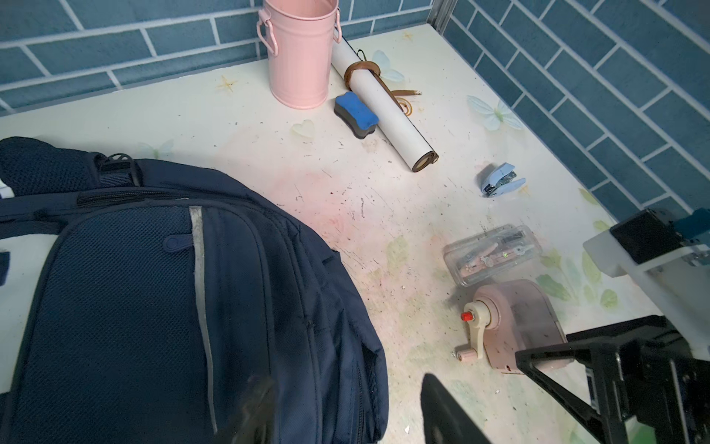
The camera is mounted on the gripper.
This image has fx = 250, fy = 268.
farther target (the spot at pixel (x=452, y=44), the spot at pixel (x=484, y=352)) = the spot at pixel (x=452, y=44)
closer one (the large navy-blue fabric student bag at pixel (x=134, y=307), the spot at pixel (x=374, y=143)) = the large navy-blue fabric student bag at pixel (x=134, y=307)
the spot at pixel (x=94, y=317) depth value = 185mm
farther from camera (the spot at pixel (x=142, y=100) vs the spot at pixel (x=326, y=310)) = the spot at pixel (x=142, y=100)
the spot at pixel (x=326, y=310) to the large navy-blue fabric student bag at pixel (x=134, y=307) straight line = 150mm
